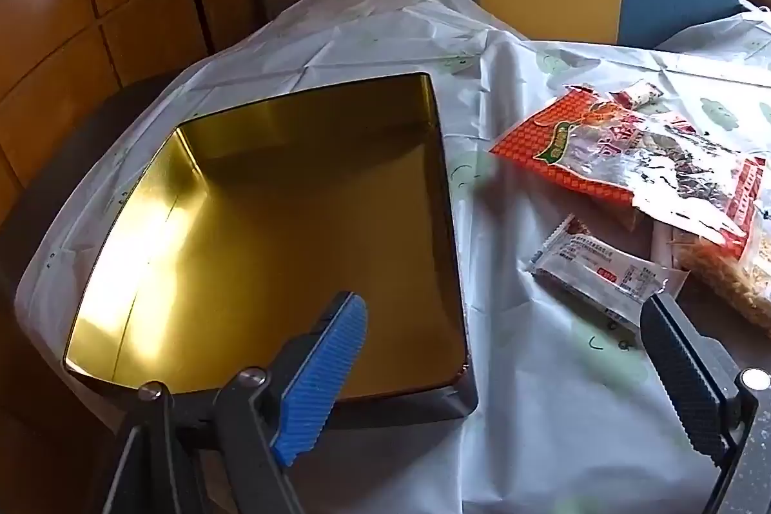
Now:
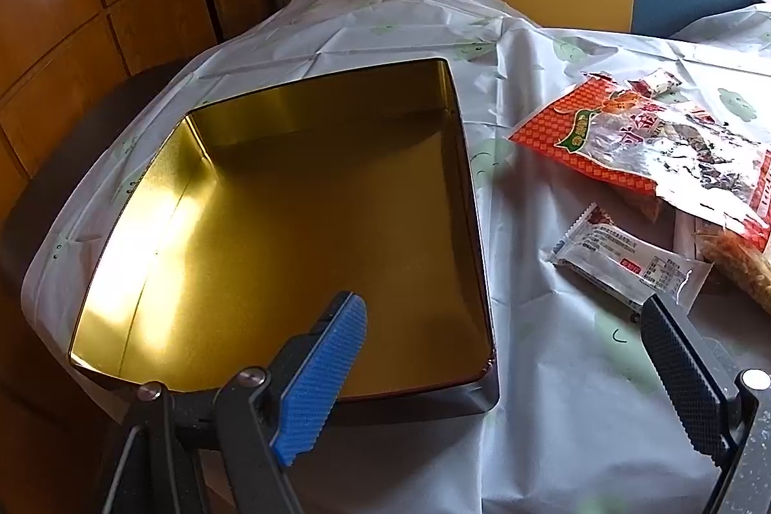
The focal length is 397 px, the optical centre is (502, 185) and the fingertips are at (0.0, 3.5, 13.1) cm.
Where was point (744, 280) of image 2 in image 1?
[721, 287]
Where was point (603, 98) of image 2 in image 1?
[583, 111]
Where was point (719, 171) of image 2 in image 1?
[697, 180]
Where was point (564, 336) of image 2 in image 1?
[541, 344]
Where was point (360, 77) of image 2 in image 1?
[346, 90]
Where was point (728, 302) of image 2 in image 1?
[704, 309]
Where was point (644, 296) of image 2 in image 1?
[620, 304]
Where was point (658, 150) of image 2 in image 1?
[636, 161]
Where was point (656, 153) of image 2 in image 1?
[634, 164]
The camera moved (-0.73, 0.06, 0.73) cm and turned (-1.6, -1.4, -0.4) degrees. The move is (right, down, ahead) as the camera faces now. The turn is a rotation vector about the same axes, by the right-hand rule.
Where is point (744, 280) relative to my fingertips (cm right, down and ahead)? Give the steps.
In image 1: (721, 287)
Lens distortion: too large to triangulate
Estimated depth ≈ 20.1 cm
Right of the camera ≈ 14.5 cm
Down from the camera ≈ 5.7 cm
Offset = (right, down, depth) − fingertips = (14.5, 5.7, 20.1) − (0.0, 3.5, 13.1) = (14.5, 2.2, 7.0) cm
Would closing now pinch that exact spot? no
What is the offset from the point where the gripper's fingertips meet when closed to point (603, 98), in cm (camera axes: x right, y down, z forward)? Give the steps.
In image 1: (583, 111)
Lens distortion: small
Corrected for the turn = (583, 111) rotated by (1.6, 1.4, 0.4) degrees = (594, 100)
Disparity in x = 594 − 603 = -9 px, too small to triangulate
Estimated depth ≈ 33.0 cm
Right of the camera ≈ 8.7 cm
Down from the camera ≈ -7.5 cm
Offset = (right, down, depth) − fingertips = (8.7, -7.5, 33.0) − (0.0, 3.5, 13.1) = (8.7, -11.0, 19.9) cm
Would closing now pinch that exact spot? no
